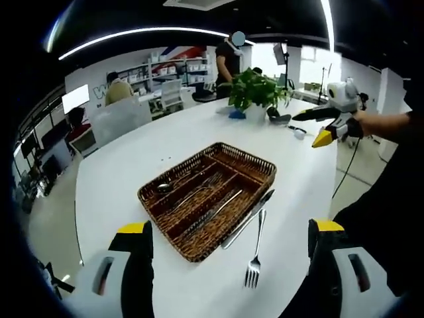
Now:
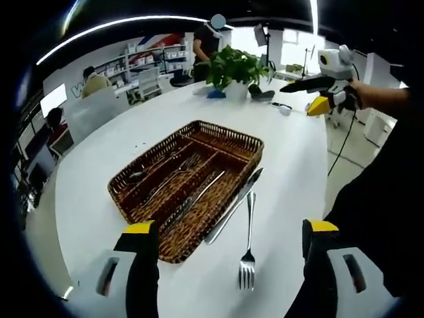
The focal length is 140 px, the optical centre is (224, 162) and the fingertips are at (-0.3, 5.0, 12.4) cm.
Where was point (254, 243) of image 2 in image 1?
[261, 251]
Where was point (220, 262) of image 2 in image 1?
[233, 264]
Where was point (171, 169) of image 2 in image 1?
[195, 184]
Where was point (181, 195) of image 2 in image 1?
[204, 207]
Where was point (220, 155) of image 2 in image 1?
[239, 177]
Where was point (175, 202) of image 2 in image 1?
[199, 213]
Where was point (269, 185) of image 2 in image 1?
[279, 204]
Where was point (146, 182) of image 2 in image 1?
[174, 194]
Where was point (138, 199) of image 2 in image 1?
[165, 207]
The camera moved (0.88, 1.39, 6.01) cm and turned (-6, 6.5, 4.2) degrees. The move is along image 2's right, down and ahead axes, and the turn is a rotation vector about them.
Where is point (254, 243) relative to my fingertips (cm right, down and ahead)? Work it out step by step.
In image 1: (261, 251)
Lens distortion: too large to triangulate
Estimated depth ≈ 21.9 cm
Right of the camera ≈ 5.4 cm
Down from the camera ≈ 14.6 cm
From the fingertips = (right, down, depth) - fingertips = (5.4, 14.6, 21.9) - (-0.3, 5.0, 12.4) = (5.7, 9.6, 9.5) cm
If I closed now, would that point be between the fingertips? no
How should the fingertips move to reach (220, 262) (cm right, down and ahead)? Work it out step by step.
In image 1: (233, 264)
Lens distortion: too large to triangulate
Estimated depth ≈ 19.4 cm
Right of the camera ≈ -0.7 cm
Down from the camera ≈ 17.0 cm
From the fingertips = (right, down, depth) - fingertips = (-0.7, 17.0, 19.4) - (-0.3, 5.0, 12.4) = (-0.4, 12.0, 7.0) cm
If I closed now, would that point be between the fingertips? no
